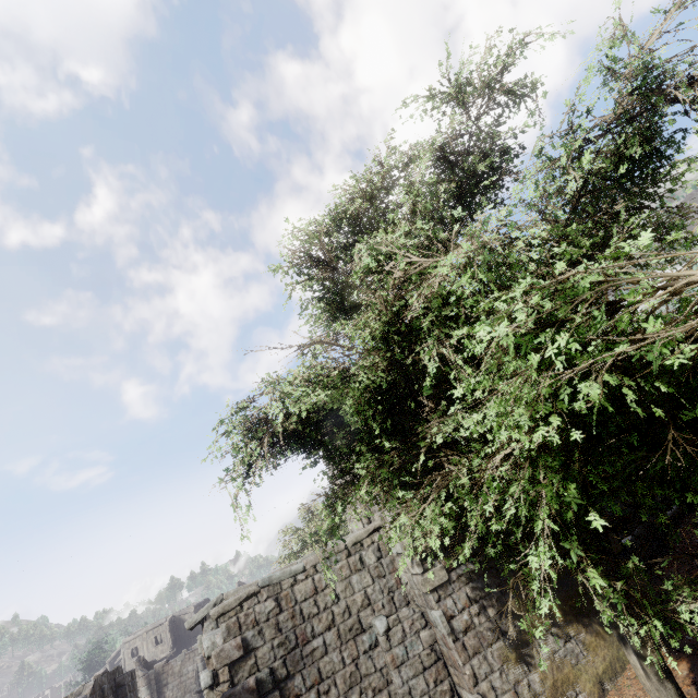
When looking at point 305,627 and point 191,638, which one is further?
point 191,638

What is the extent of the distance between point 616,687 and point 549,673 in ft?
5.36

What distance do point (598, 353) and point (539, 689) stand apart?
10411mm

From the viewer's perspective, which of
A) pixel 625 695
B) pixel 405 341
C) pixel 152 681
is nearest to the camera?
pixel 405 341

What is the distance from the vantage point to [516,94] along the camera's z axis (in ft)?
19.6

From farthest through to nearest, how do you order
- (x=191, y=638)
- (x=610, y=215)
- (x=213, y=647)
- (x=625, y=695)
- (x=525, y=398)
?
(x=191, y=638)
(x=213, y=647)
(x=625, y=695)
(x=610, y=215)
(x=525, y=398)

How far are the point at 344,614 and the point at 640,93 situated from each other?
11573 millimetres

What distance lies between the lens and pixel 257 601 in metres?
8.86

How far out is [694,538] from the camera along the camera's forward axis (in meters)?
10.9

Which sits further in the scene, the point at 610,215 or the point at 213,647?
the point at 213,647

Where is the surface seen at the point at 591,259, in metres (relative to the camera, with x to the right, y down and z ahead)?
(3.68, -1.36, 5.29)

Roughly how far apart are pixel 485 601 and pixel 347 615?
11.5 feet

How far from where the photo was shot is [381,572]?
969 cm

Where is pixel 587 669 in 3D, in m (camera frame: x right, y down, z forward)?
(5.68, 7.62, 8.31)

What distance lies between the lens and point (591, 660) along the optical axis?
331 inches

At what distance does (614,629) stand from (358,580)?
5724mm

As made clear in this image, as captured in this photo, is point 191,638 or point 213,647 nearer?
point 213,647

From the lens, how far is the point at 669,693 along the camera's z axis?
515cm

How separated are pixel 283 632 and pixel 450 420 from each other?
8.17 m

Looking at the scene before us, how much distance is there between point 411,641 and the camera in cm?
870

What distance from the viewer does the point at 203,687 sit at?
33.2ft

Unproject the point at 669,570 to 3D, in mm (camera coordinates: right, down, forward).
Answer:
(9458, 6558, 10312)

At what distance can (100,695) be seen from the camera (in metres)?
12.9
